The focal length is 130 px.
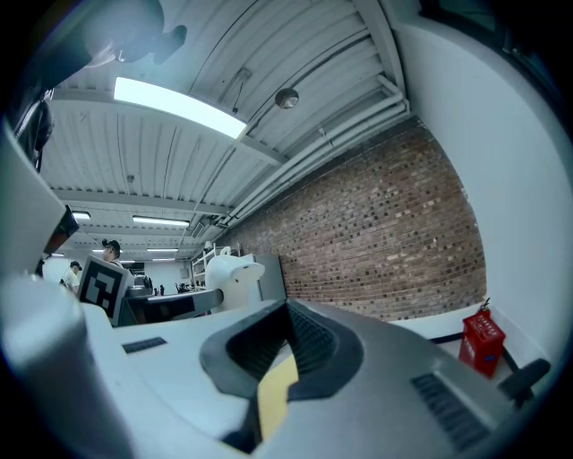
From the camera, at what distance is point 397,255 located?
1.162m

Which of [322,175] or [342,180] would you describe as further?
[322,175]

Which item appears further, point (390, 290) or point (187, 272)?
point (187, 272)

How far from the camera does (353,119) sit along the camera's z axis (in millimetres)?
1079

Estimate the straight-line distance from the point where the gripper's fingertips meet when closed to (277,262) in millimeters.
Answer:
2081

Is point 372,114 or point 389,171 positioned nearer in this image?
point 372,114

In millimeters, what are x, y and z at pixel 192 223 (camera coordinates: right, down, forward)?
(-2585, -191, 3230)

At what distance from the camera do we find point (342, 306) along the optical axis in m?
1.504

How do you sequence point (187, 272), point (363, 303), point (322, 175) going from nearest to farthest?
1. point (363, 303)
2. point (322, 175)
3. point (187, 272)

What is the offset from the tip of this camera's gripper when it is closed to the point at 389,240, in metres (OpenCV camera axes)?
(1.061, 0.052, 1.127)

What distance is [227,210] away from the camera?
9.624 ft

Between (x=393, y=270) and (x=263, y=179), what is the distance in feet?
7.511

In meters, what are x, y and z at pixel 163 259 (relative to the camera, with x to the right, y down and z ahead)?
(-4.453, 1.026, 3.765)

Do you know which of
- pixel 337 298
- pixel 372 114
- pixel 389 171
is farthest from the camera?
pixel 337 298

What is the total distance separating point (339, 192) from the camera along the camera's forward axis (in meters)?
1.617

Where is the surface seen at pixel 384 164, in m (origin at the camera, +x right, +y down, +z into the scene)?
(1.085, -0.749, 1.258)

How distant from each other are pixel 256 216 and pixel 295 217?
39.14 inches

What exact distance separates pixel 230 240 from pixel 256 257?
194.3cm

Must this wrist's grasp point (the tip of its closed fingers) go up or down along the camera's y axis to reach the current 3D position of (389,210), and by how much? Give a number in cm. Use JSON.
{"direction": "up", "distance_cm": 27.1}

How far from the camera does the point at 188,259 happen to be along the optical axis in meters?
4.503

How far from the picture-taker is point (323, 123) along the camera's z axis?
4.759 ft

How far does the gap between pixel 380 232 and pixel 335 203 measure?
0.651 meters

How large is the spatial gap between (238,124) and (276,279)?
197.2 cm

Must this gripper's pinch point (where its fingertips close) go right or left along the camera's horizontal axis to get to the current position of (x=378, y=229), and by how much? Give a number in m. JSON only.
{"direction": "right", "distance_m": 0.976}

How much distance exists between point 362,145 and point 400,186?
70.1cm

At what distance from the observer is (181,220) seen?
2.396 metres

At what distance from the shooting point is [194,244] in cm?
411.9
